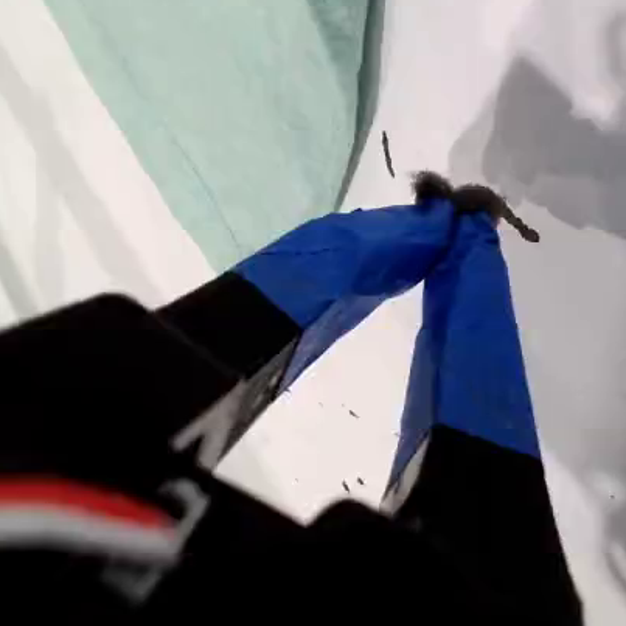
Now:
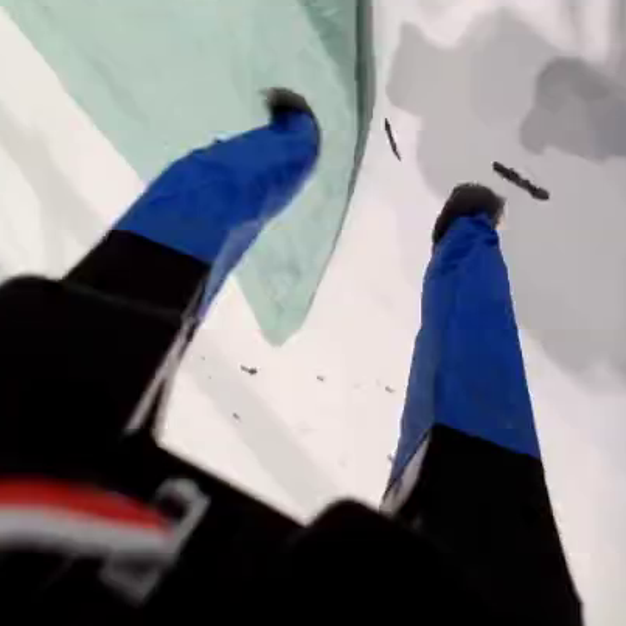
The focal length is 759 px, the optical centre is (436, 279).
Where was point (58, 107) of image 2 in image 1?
[66, 72]
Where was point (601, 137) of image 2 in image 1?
[601, 188]
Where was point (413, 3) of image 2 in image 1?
[427, 19]
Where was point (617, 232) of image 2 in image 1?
[605, 290]
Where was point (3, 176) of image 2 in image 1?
[6, 132]
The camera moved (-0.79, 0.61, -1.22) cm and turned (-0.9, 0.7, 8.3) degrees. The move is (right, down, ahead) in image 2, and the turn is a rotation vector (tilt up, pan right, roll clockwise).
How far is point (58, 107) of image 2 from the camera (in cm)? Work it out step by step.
Match in image 1: (66, 72)
Lens distortion: small
With the camera's turn undone = (66, 72) rotated by (0.9, -0.7, -8.3) degrees = (26, 115)
Disparity in x = 26 - 58 = -32 px
Pixels from centre = 26 - 436 = -410 px
Depth = (focal length * move right - pixels from centre * move ahead) / disparity = (759 * (-0.79) - (-410) * (-1.22)) / (-32) = (-599.61 - 500.2) / (-32) = -1099.81 / (-32) = 34.4 cm
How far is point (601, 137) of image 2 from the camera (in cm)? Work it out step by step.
Match in image 1: (601, 188)
Lens distortion: small
With the camera's turn undone = (601, 188) rotated by (0.9, -0.7, -8.3) degrees = (576, 154)
Disparity in x = 576 - 601 = -25 px
Pixels from centre = 576 - 436 = 140 px
Depth = (focal length * move right - pixels from centre * move ahead) / disparity = (759 * (-0.79) - 140 * (-1.22)) / (-25) = (-599.61 - (-170.8)) / (-25) = -428.81 / (-25) = 17.2 cm
